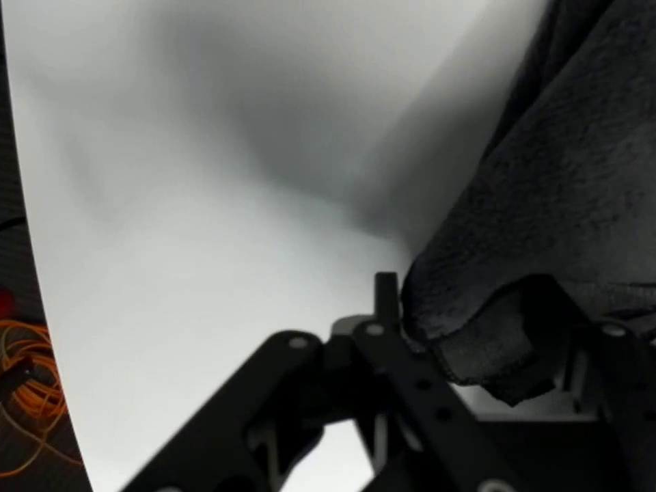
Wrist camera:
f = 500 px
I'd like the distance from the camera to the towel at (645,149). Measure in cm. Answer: Approx. 14.3 centimeters.
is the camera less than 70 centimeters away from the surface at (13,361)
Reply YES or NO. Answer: NO.
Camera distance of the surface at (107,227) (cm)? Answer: Approx. 23.6 centimeters.
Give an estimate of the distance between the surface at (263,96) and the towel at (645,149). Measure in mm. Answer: Approx. 134 millimeters.
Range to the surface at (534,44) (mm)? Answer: Approx. 168 millimeters.
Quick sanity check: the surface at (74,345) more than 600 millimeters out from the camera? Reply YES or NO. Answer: NO.
